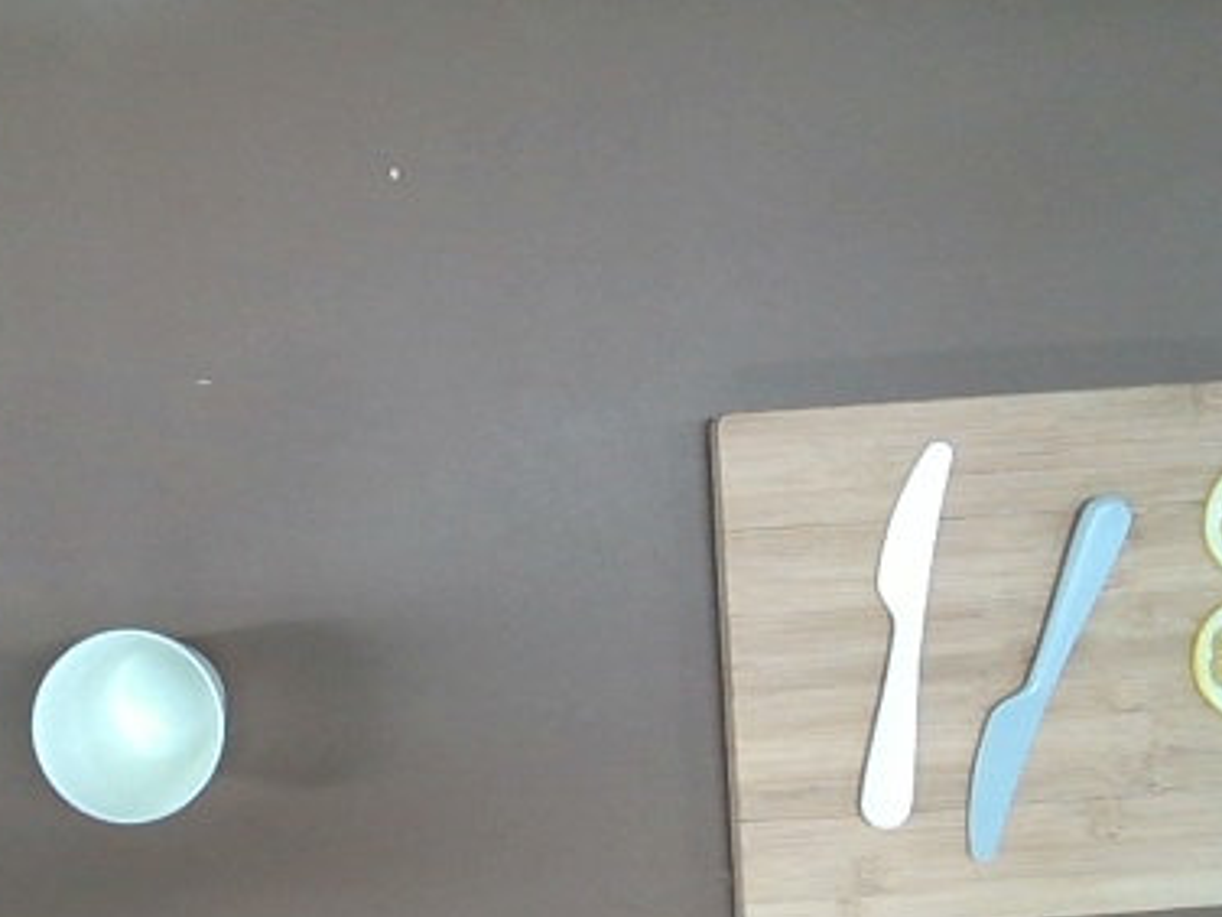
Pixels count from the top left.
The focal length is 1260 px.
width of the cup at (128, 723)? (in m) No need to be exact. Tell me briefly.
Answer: The estimated width of the cup at (128, 723) is 0.08m.
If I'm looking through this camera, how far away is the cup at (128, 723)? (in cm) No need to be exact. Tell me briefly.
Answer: The cup at (128, 723) is at a depth of 56cm.
